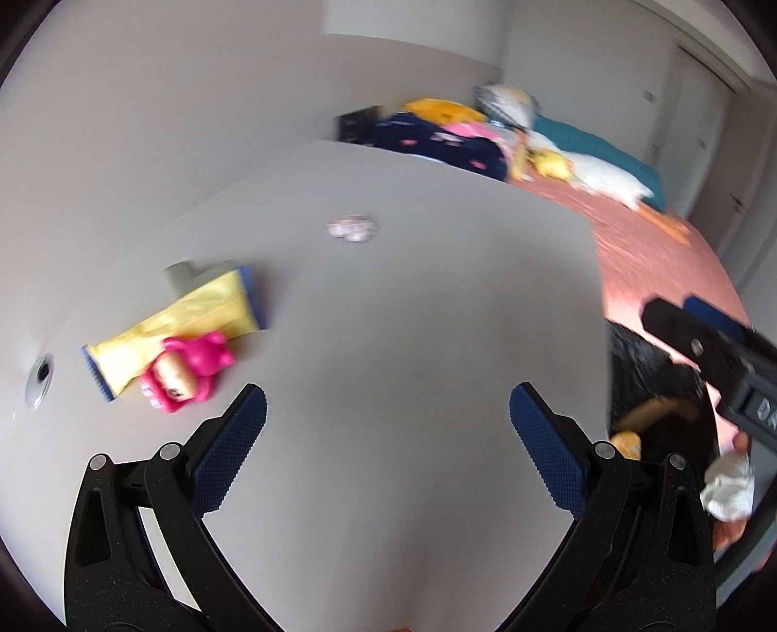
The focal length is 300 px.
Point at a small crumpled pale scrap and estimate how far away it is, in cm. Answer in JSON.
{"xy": [352, 227], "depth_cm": 27.0}
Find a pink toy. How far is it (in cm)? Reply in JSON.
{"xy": [187, 372], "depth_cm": 14.2}
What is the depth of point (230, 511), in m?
0.12
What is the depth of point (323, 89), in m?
0.42
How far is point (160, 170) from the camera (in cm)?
24.2
